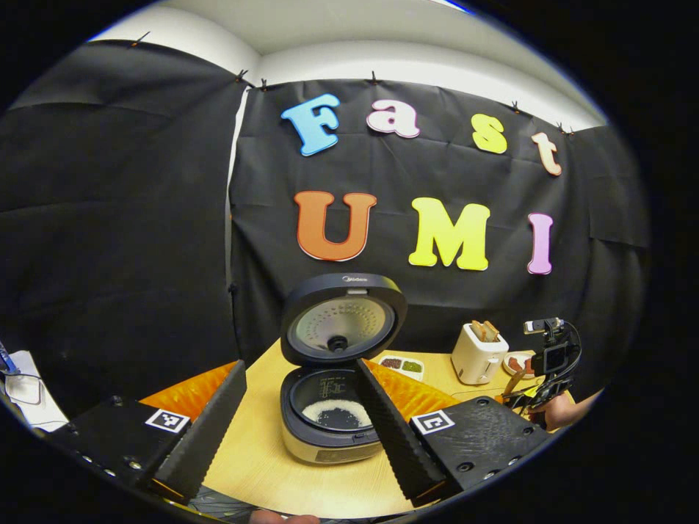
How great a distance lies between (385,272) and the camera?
900 mm

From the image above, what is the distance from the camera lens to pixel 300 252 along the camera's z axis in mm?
912

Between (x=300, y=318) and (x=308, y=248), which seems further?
(x=308, y=248)

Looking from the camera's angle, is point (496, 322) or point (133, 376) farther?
point (496, 322)

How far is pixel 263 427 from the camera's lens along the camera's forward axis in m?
0.356

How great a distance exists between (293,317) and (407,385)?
0.267 m

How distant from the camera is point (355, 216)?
35.05 inches

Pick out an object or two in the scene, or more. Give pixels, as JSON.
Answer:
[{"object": "rice cooker", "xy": [331, 426]}]

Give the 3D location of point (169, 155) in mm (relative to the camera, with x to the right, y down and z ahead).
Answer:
(-567, -407, 523)

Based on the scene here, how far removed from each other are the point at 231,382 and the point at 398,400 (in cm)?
9.0

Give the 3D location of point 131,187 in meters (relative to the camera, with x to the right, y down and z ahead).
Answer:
(-0.612, -0.255, 0.421)

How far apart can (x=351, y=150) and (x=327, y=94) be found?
36.6cm

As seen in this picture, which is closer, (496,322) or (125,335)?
(125,335)

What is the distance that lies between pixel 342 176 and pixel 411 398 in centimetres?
90.8

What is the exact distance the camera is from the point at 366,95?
813 mm

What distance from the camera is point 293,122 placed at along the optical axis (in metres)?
0.835

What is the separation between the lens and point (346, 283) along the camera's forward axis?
328 millimetres

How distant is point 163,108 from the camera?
0.415 m
